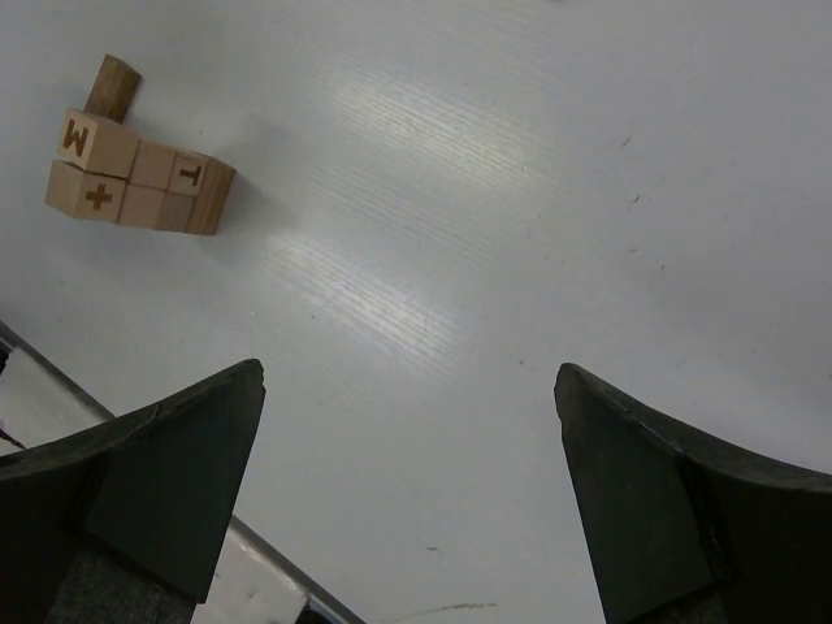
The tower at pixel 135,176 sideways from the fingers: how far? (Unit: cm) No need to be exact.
19 centimeters left.

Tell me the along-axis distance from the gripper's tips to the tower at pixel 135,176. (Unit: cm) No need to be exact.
20 centimeters.

